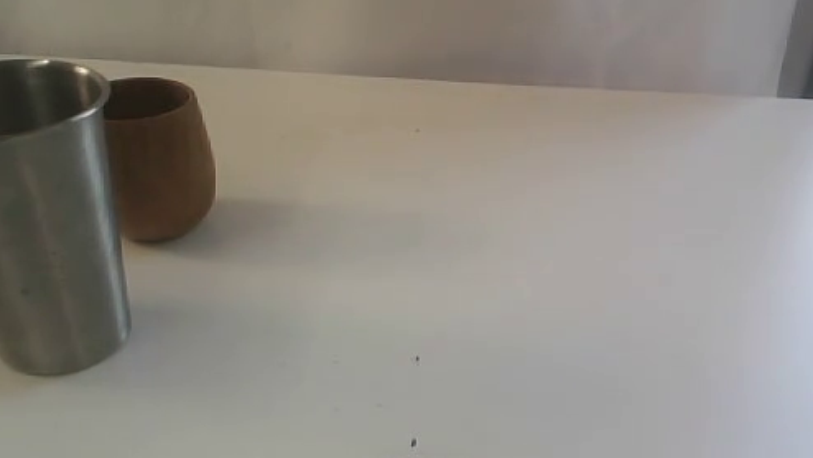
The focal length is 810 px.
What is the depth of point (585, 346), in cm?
39.3
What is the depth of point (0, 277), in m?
0.327
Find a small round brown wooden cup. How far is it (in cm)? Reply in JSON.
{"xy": [158, 155], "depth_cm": 42.3}
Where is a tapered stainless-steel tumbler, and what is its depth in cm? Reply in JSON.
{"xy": [18, 218], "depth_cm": 31.3}
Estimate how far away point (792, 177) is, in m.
0.554
